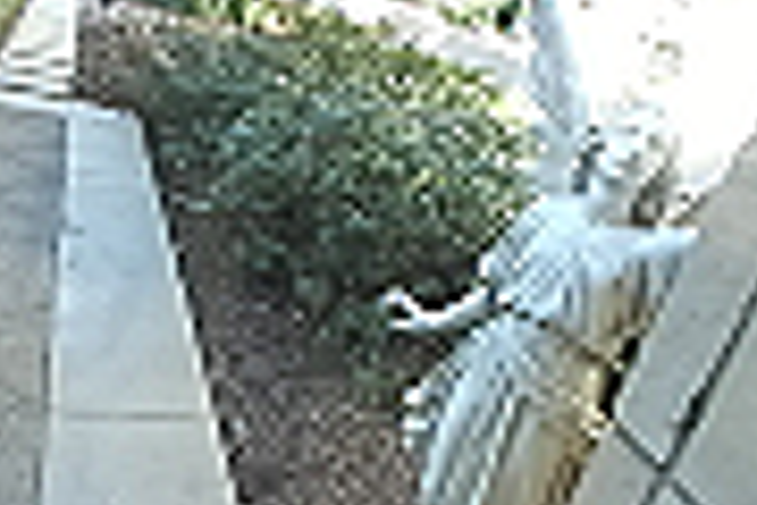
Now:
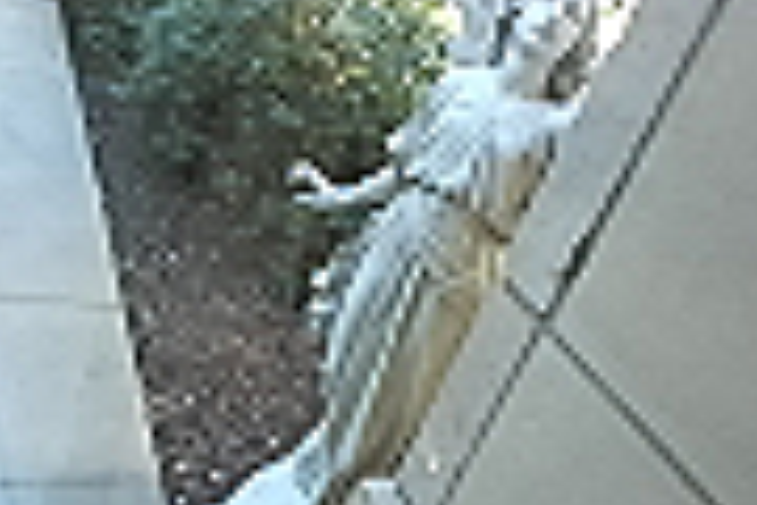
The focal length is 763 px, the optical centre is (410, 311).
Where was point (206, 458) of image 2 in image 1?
out of view
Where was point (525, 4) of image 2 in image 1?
[607, 139]
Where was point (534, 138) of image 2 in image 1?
[625, 265]
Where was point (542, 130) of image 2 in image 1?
[633, 256]
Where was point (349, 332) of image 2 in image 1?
[449, 451]
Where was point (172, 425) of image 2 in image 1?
out of view
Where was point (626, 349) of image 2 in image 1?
out of view
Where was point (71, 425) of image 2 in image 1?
out of view
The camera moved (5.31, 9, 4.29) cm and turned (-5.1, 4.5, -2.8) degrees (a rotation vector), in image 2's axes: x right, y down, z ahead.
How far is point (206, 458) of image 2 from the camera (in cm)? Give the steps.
Same point in image 1: out of view, so can't triangulate
Depth ≈ 173.2 cm
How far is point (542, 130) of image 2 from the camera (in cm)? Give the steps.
Same point in image 1: (633, 256)
Lens distortion: small
Corrected for the turn = (633, 256) rotated by (5.1, -4.5, 2.8) degrees = (575, 198)
Parallax in y = 198 - 130 = 68 px
Pixels from centre = 198 - 311 = -113 px
Depth = (focal length * move down - pixels from centre * move ahead) / parallax = (763 * 9 - (-113) * 4.29) / 68 = (6867 - (-484.77)) / 68 = 7351.77 / 68 = 108.1 cm
